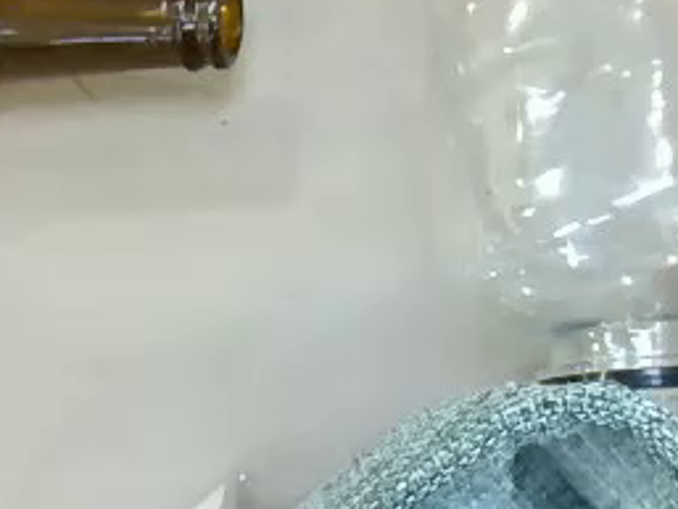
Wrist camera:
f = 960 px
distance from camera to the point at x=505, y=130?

19cm.

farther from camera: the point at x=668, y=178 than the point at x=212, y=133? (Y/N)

N.

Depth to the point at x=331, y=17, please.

27cm.

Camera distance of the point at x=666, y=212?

18cm.

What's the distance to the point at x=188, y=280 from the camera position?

26cm.

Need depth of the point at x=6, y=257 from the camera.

26cm.

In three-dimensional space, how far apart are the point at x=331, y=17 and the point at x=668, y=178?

12cm.

